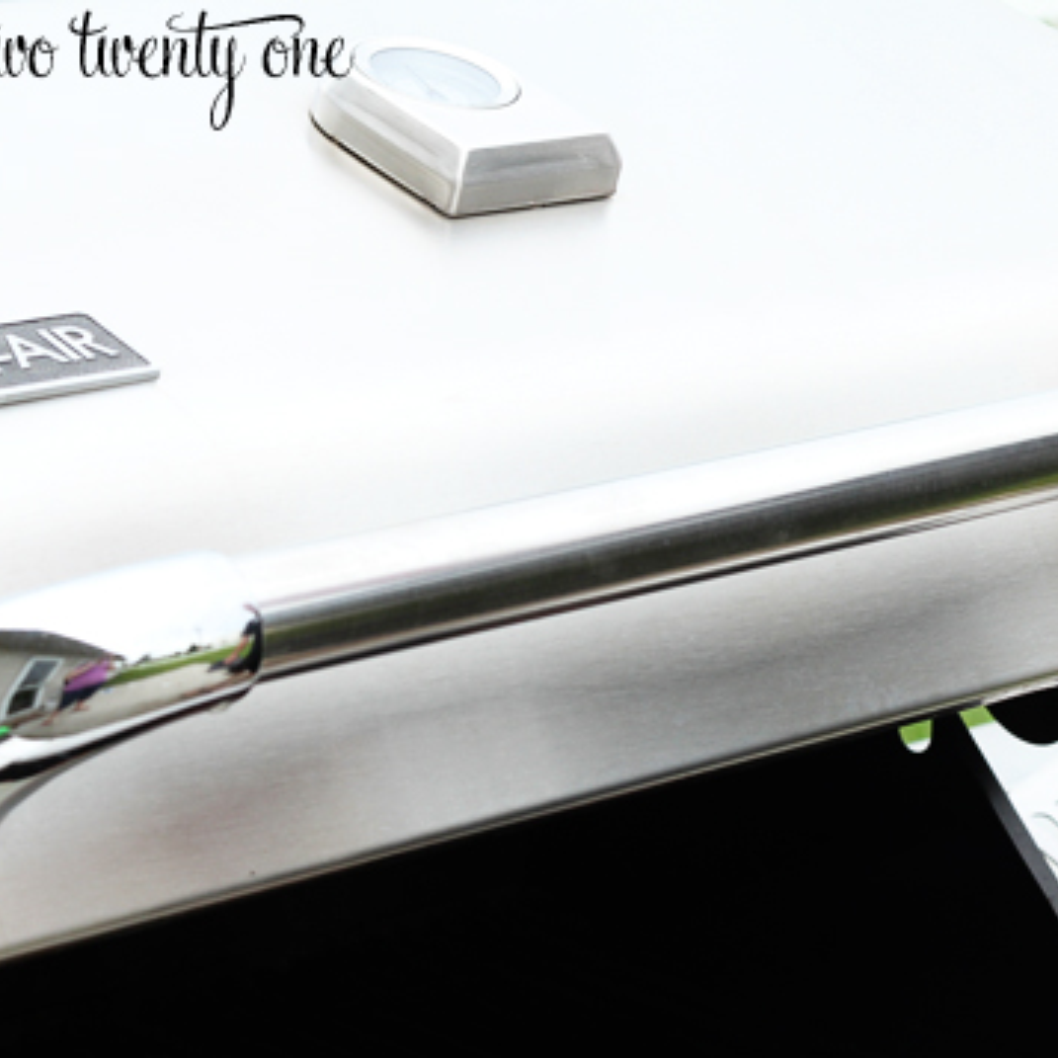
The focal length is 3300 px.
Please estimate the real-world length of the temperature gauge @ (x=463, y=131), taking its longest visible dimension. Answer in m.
0.094 m.
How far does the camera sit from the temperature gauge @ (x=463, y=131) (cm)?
101.2 cm.
